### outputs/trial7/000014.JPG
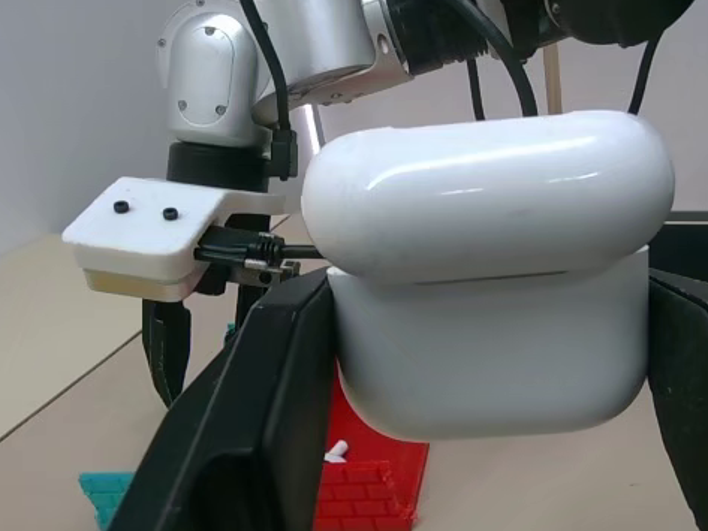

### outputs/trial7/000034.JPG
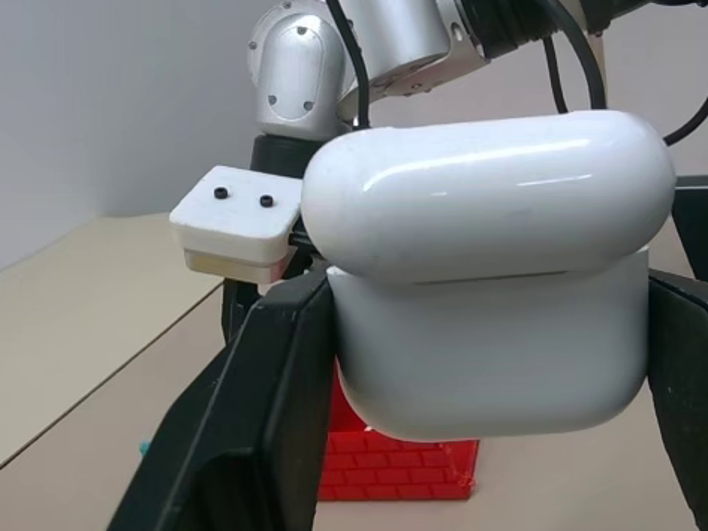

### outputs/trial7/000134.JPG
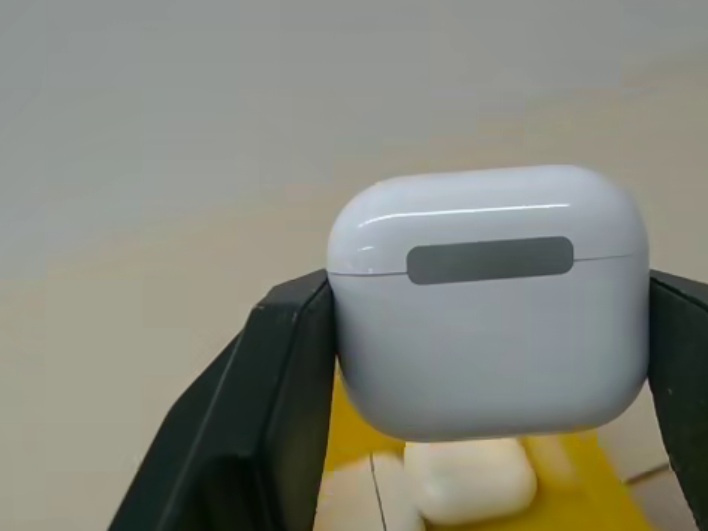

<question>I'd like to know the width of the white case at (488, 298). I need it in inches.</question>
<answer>1.9 inches, roughly.</answer>
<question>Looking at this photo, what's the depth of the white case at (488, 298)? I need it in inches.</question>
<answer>It's 3.4 inches away.</answer>
